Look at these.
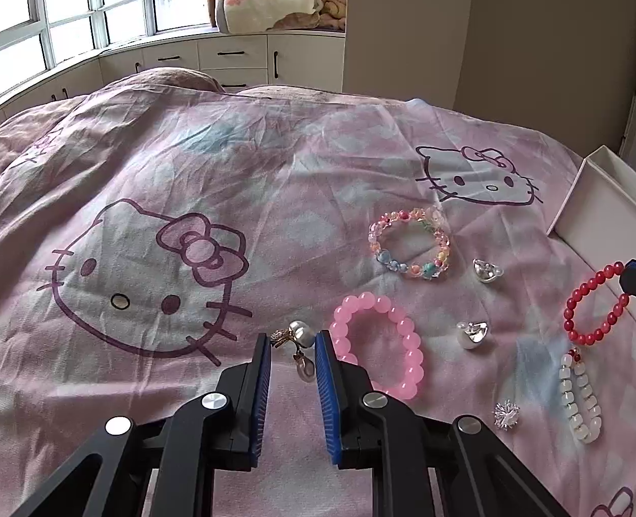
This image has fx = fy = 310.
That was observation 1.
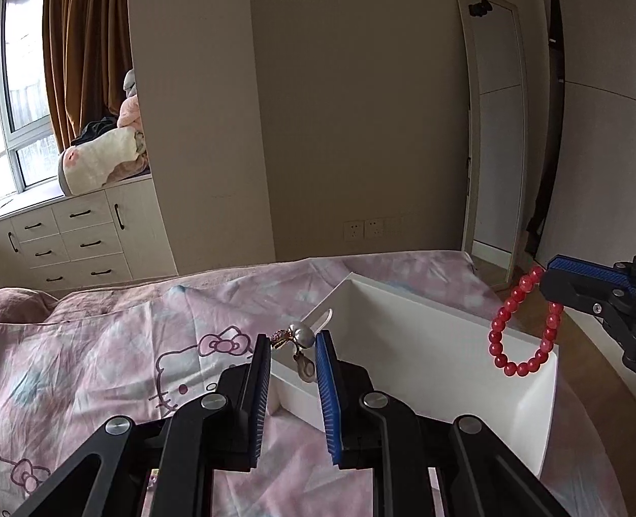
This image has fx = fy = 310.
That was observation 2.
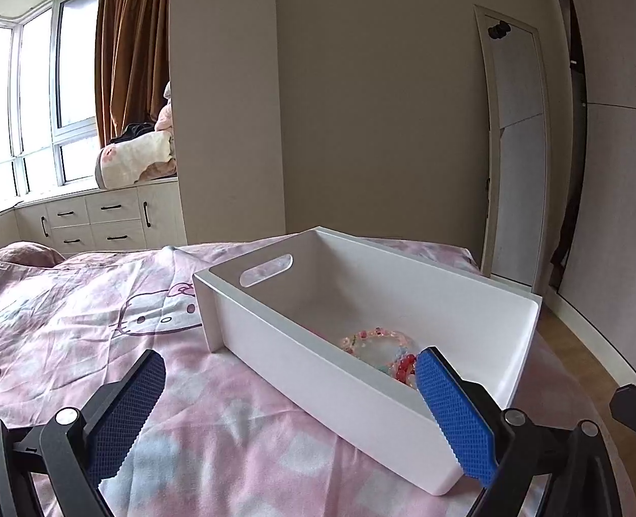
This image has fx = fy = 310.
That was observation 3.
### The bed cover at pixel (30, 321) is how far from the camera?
Close to 33.4 cm.

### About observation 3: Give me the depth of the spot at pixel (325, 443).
I'd say 22.2 cm.

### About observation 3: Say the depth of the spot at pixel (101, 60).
Estimated at 137.5 cm.

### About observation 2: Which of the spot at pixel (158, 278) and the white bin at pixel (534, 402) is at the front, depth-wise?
Should be the white bin at pixel (534, 402).

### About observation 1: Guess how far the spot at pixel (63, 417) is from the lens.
Roughly 11.7 cm.

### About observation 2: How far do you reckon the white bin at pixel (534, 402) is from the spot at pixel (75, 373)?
Approximately 64.5 cm.

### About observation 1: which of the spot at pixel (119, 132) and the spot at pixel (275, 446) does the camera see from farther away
The spot at pixel (119, 132) is further away.

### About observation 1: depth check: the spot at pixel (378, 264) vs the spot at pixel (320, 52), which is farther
The spot at pixel (320, 52) sits farther back.

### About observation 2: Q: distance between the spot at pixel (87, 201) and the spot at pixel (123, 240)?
It comes to 27.4 cm.

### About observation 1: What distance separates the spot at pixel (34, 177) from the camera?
Looks like 22.7 cm.

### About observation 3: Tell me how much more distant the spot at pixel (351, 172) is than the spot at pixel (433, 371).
by 103.5 cm

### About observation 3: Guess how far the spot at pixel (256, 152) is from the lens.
98.9 cm from the camera.

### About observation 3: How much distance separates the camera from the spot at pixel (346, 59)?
It's 95.6 cm away.

